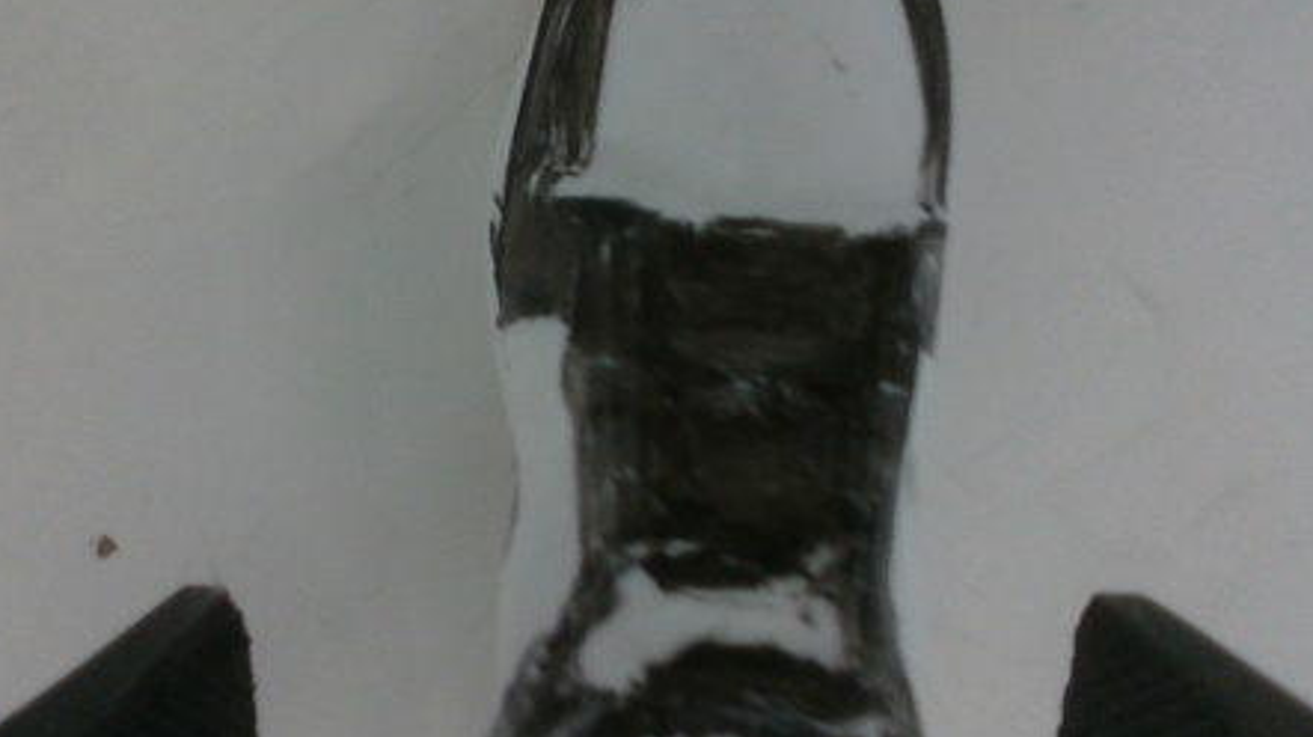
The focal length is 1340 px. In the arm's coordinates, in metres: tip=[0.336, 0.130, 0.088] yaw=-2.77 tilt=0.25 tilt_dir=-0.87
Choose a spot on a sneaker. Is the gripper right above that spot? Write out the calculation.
Sneaker: pixel (717, 393)
Going straight down, the gripper lands at: (663, 615)
Error right in the picture ≈ 0.005 m
Error up in the picture ≈ 0.022 m
Picture right, in the arm's axes = (cos(yaw), sin(yaw)) = (cos(-2.77), sin(-2.77)) = (-0.932, -0.363)
Picture up, in the arm's axes = (-sin(yaw), cos(yaw)) = (0.363, -0.932)
Move = error right × picture right + error up × picture up = 0.005 × (-0.932, -0.363) + 0.022 × (0.363, -0.932) = (0.003, -0.022) m
Target = tip + move = (0.336, 0.130) + (0.003, -0.022) = (0.339, 0.108) m
Length of the move = √(0.003² + (-0.022)²) = 0.022 m
Lined up (within 0.02 m)? 0.022 ≥ 0.02, so no
